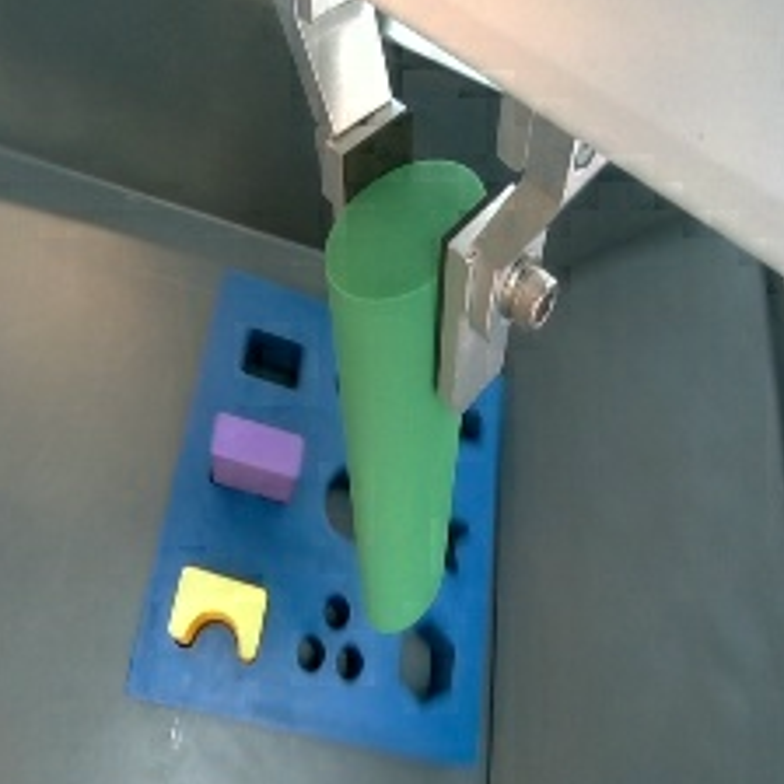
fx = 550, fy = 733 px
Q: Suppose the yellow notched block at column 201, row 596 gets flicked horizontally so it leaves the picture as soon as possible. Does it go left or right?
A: left
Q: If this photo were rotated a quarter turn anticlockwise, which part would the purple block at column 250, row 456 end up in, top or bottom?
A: bottom
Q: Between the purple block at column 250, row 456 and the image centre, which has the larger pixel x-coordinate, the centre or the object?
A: the centre
